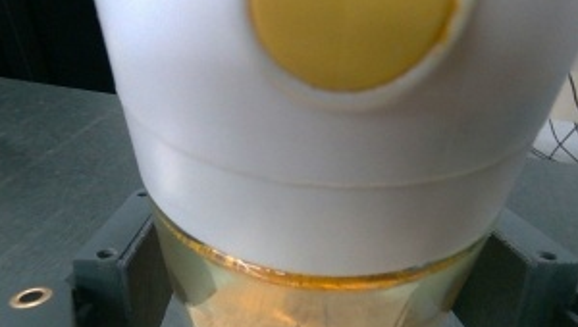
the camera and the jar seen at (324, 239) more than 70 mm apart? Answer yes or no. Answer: no
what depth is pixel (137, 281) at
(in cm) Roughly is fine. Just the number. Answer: 7
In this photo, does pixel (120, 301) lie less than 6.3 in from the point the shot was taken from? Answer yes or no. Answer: yes
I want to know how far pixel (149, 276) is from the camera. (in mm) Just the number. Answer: 78
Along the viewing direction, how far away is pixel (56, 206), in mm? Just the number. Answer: 234
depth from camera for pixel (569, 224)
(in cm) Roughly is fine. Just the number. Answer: 26
